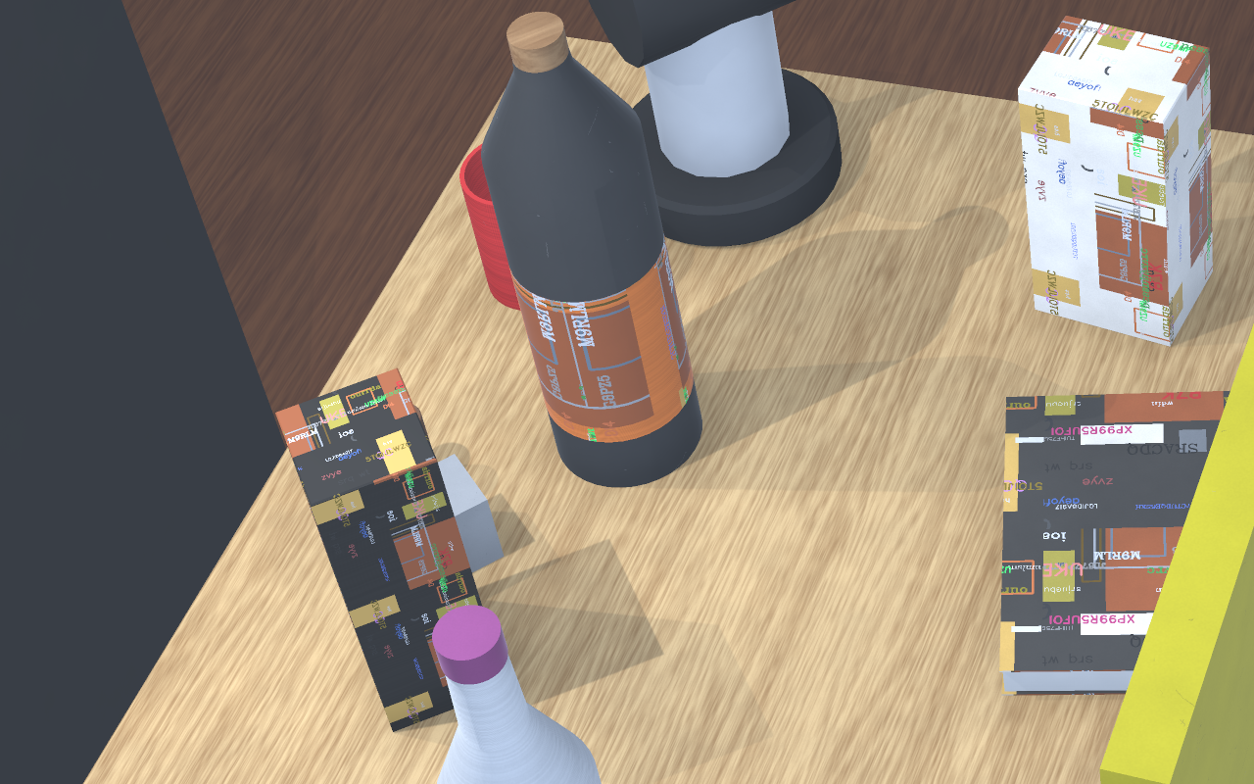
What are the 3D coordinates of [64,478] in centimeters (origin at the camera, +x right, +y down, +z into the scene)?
(-42.8, 6.6, 218.0)

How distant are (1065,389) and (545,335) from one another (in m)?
0.31

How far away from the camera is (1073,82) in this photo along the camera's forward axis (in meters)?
1.59

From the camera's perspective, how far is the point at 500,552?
1649 millimetres

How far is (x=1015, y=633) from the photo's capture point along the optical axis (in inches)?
60.26

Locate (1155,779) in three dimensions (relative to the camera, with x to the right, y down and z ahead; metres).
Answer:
(0.148, 0.109, 0.803)

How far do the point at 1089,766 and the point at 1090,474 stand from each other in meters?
0.18

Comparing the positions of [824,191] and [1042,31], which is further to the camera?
[1042,31]

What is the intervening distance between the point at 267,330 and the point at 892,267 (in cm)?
106.2

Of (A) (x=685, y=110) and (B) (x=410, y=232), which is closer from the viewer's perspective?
(A) (x=685, y=110)

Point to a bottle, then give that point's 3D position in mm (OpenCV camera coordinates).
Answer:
[590,265], at (-20, -68, 1543)

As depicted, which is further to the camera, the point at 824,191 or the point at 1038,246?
the point at 824,191

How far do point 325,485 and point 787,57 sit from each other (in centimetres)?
148.6

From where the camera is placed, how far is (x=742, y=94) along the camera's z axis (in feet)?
5.73

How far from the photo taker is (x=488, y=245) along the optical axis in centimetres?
175.7

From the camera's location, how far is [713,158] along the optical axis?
178.1cm

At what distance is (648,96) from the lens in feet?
6.08

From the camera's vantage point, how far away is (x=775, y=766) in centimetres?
152.3
